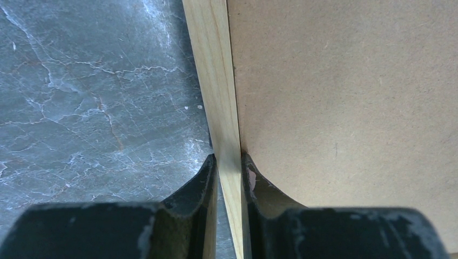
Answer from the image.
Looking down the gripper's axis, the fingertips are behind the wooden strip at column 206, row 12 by 1.2 centimetres.
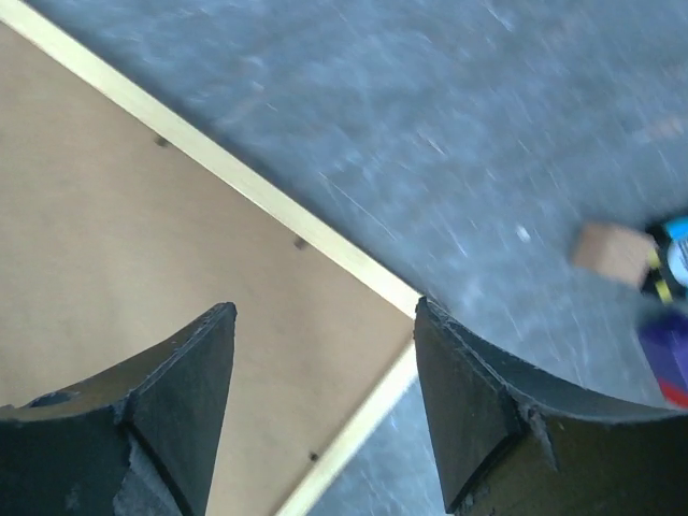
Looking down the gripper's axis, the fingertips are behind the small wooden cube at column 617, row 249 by 9.9 centimetres.
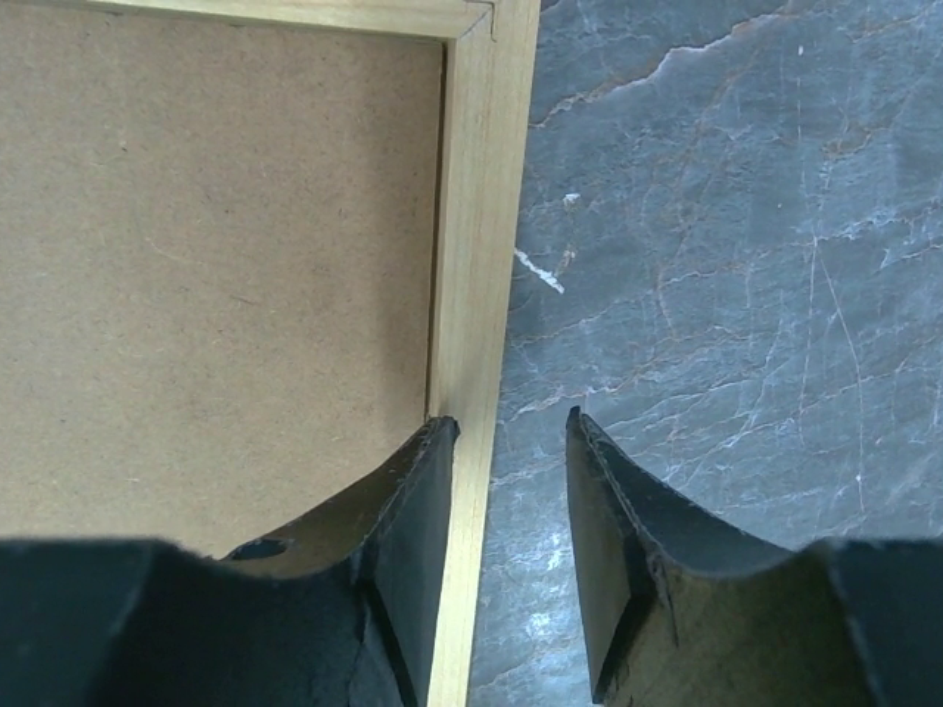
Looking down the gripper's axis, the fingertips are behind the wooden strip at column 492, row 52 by 3.7 centimetres.
